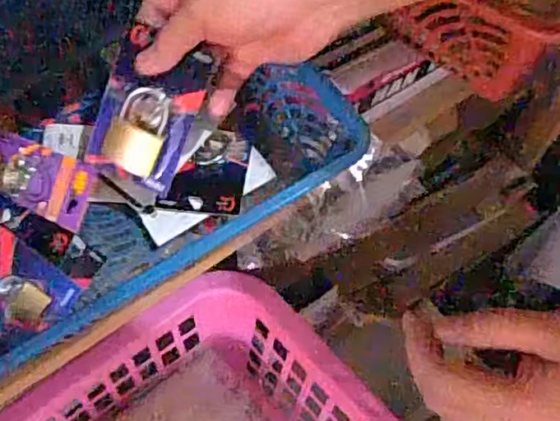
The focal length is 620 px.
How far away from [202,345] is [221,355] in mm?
21

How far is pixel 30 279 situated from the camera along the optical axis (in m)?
0.37

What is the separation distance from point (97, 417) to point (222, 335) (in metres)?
0.12

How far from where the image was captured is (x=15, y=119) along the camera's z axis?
0.44m

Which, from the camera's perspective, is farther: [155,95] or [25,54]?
[25,54]

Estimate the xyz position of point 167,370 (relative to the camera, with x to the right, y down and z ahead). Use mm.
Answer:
(-94, 133, 505)

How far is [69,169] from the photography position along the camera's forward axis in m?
0.39

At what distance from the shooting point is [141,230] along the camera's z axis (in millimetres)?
421

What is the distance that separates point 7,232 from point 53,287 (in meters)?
0.05

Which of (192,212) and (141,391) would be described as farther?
(141,391)

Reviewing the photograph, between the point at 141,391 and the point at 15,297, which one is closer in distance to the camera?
the point at 15,297

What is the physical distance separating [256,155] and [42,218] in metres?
0.15

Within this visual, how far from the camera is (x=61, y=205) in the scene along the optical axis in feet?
1.28

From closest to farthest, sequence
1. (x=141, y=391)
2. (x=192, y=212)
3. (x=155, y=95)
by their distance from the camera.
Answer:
(x=155, y=95) → (x=192, y=212) → (x=141, y=391)

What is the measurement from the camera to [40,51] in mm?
432

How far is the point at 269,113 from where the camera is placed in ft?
1.41

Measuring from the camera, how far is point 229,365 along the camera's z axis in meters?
0.54

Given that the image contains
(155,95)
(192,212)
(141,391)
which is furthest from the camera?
(141,391)

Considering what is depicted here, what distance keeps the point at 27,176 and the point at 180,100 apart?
0.401 feet

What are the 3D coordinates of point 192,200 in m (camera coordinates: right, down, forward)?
(-0.060, -0.006, 0.415)

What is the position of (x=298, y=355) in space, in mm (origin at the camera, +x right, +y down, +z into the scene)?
(13, 109, 470)

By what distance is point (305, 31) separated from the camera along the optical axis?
327 mm

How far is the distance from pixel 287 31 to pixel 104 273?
0.650 feet
